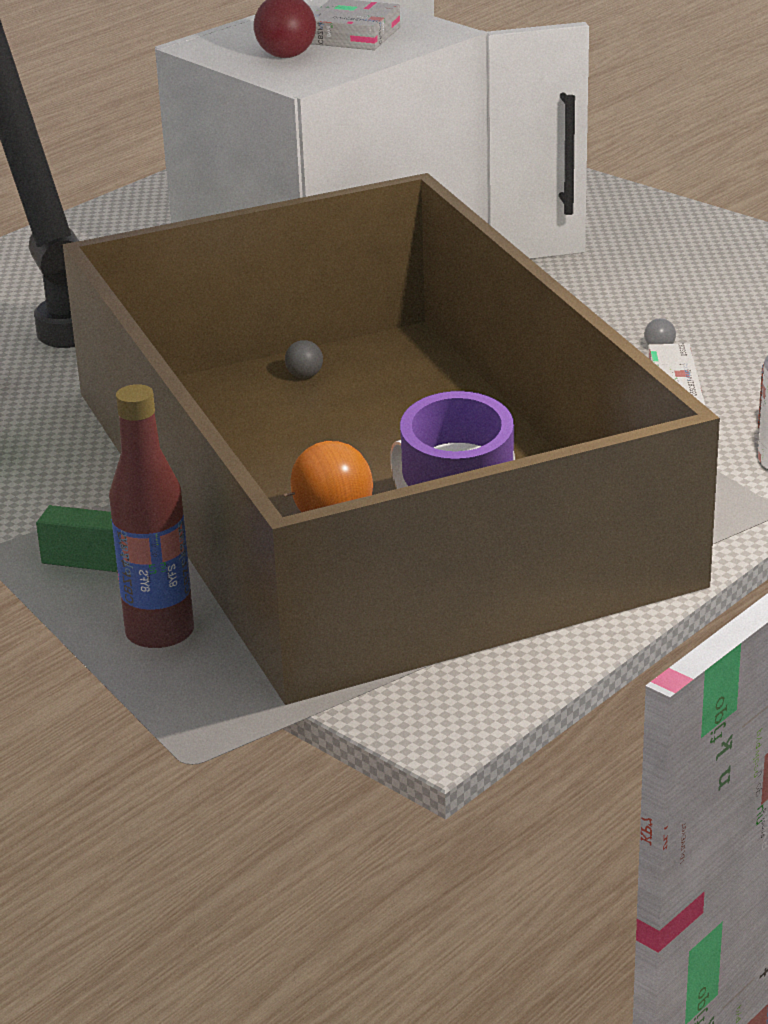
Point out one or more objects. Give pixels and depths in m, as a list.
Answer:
- box [355, 23]: 2.279 m

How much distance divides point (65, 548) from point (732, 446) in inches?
25.82

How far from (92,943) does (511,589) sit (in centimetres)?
110.9

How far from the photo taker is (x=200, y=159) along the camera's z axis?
232.8cm

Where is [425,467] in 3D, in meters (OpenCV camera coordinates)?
(0.035, -0.037, 1.772)

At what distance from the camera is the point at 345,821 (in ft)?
9.346

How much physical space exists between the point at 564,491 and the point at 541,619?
0.123 meters

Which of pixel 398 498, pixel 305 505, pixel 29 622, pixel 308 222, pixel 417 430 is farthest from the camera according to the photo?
pixel 29 622

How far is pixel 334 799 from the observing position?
2.889 m

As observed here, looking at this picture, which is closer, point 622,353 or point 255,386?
point 622,353

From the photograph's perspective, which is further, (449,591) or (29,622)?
(29,622)

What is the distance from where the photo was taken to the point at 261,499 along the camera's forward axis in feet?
5.550

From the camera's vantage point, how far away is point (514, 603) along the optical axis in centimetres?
178.8

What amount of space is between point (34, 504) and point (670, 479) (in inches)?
24.53

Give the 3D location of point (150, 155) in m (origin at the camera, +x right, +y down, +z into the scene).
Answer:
(-0.539, -0.822, 4.904)

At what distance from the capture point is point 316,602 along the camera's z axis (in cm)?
170.4

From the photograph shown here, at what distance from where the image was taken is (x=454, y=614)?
1767mm

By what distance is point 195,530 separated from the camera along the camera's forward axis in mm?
1889
